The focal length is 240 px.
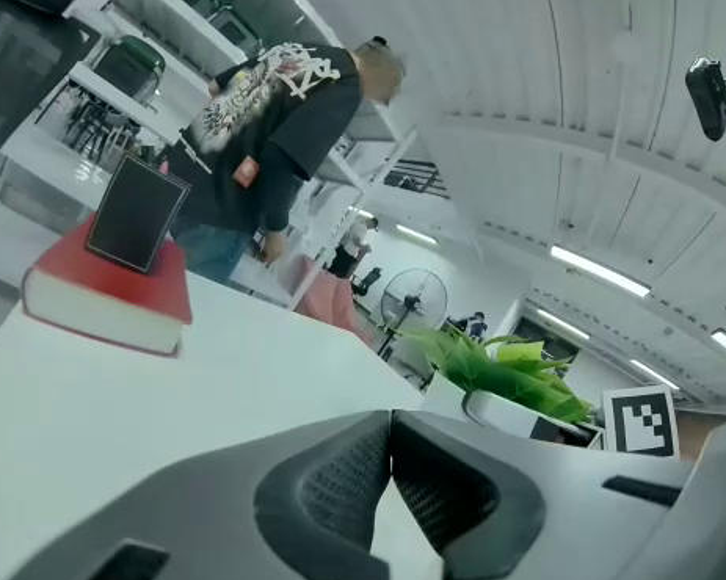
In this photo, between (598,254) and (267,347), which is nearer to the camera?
(267,347)

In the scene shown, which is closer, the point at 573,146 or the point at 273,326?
the point at 273,326

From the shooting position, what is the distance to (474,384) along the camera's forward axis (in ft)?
0.693

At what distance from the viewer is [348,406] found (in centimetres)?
37.3

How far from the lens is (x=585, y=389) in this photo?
3.384m

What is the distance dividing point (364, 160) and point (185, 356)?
6.219 ft

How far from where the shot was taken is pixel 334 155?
50.22 inches

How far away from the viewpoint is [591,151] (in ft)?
3.815

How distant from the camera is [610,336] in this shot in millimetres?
3083

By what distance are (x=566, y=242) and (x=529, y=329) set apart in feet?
7.924

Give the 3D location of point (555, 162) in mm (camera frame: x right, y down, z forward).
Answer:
(1854, -1288, 1715)

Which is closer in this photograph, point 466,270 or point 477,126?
point 477,126

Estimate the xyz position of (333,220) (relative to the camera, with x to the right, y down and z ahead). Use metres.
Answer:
(-0.249, -0.569, 1.906)

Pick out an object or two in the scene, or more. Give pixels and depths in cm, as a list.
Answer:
- plant [504,366]: 19.6 cm

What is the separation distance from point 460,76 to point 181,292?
8.544 ft

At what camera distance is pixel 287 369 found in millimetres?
376

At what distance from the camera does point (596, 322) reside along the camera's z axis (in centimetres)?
328.0

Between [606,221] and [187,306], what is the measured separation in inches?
128.68
